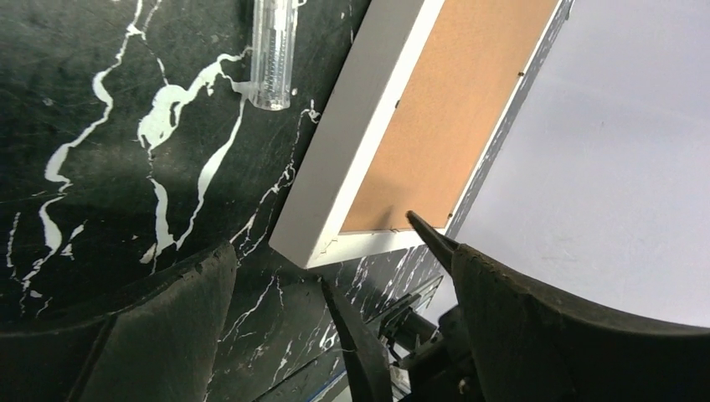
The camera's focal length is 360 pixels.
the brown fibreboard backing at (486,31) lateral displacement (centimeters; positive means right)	+11
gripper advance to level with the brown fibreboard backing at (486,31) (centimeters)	20
